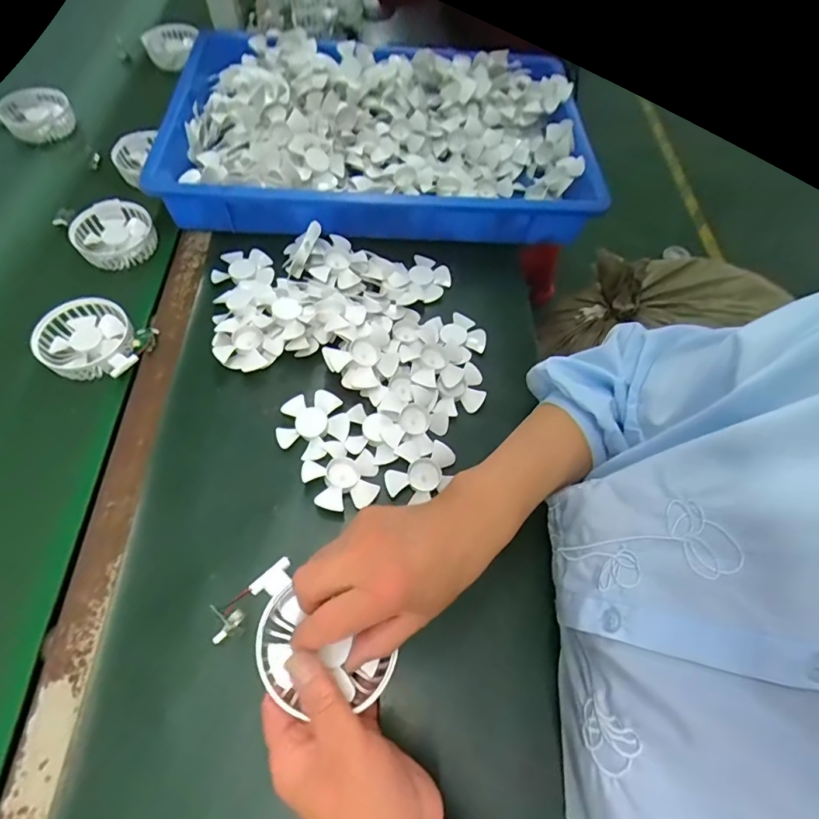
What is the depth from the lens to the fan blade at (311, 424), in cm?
45.7
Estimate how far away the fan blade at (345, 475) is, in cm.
43.0
